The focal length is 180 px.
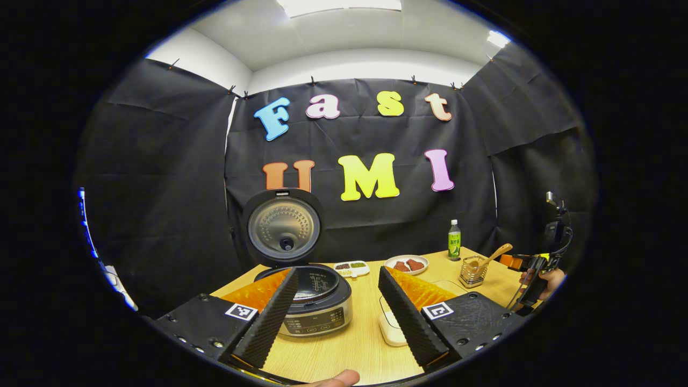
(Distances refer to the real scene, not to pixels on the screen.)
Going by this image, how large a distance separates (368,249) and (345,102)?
1106mm

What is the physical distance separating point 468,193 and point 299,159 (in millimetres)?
1136

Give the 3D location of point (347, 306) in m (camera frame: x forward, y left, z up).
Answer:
(0.272, -0.009, -0.248)

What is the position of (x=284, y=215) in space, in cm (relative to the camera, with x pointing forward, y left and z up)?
(42.8, 15.5, -5.9)

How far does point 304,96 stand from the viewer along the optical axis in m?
1.031

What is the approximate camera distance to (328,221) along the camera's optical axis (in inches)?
38.82

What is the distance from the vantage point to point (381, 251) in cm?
96.9

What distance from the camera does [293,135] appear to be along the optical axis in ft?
3.342

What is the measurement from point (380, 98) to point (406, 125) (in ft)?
0.959

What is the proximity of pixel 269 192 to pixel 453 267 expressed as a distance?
2.542 feet

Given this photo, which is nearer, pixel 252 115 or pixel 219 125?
pixel 219 125

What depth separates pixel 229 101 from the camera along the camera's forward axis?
0.912 metres

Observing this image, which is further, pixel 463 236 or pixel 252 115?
pixel 252 115

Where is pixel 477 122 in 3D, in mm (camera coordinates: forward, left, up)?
(893, -1040, 643)

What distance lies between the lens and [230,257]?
831 mm

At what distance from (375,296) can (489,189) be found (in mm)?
1080

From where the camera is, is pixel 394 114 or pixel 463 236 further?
pixel 394 114

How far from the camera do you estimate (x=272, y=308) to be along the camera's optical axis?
3.03 inches

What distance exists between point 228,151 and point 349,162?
0.853 metres

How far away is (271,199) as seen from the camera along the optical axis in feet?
1.307

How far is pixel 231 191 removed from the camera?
3.044 ft
